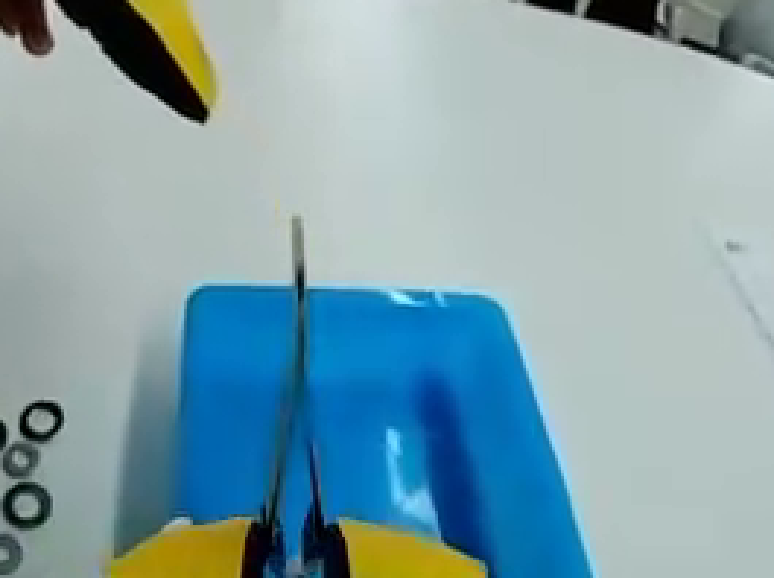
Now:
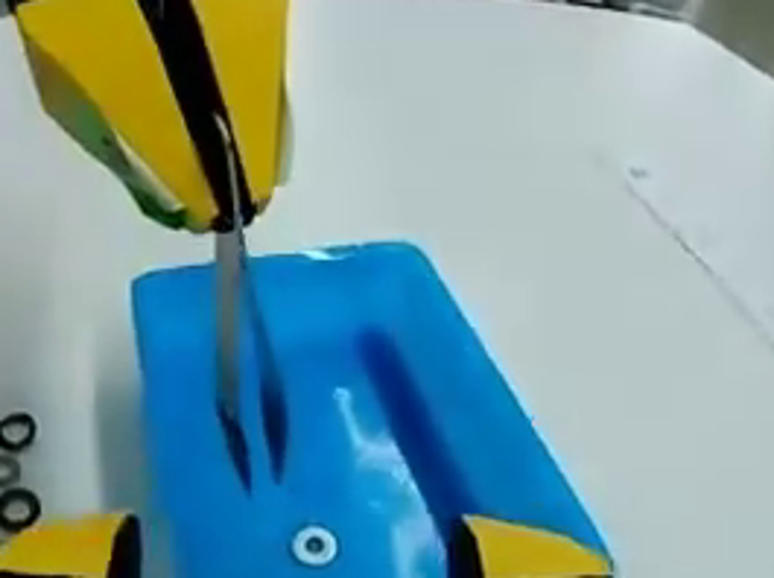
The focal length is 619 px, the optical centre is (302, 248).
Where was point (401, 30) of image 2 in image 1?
[514, 48]
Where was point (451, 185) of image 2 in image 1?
[542, 229]
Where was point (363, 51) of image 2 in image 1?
[474, 65]
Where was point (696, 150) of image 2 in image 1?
out of view
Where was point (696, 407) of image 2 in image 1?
[742, 517]
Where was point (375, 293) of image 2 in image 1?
[444, 344]
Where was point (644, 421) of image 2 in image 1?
[687, 525]
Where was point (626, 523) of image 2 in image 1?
out of view
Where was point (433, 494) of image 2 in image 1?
hidden
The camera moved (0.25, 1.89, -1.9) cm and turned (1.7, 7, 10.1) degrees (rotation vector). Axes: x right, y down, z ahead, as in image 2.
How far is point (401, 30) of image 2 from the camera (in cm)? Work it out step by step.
Match in image 1: (514, 48)
Lens distortion: too large to triangulate
Estimated depth ≈ 65.8 cm
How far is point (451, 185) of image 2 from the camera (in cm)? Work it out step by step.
Match in image 1: (542, 229)
Lens distortion: too large to triangulate
Estimated depth ≈ 40.5 cm
